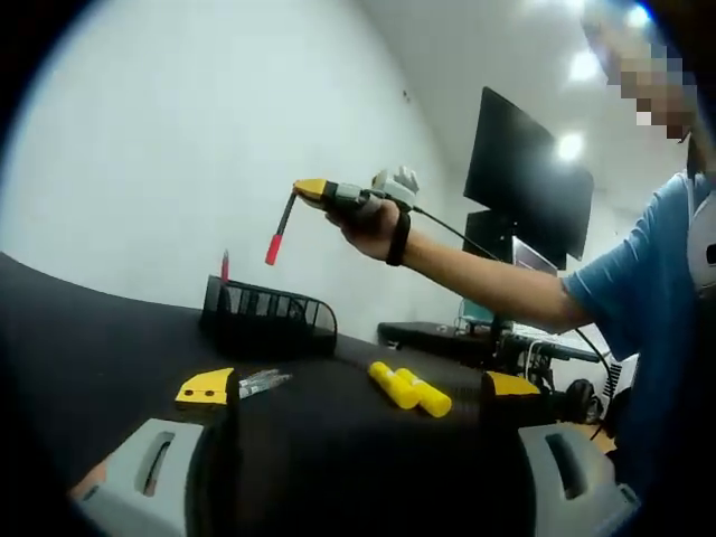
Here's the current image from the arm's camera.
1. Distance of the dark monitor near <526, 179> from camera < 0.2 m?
no
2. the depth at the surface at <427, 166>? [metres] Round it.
1.68 m
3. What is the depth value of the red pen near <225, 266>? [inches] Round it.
13 in
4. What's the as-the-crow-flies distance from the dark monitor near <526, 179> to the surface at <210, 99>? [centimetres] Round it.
88 cm
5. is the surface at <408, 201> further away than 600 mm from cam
no
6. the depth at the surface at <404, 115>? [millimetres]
1310 mm
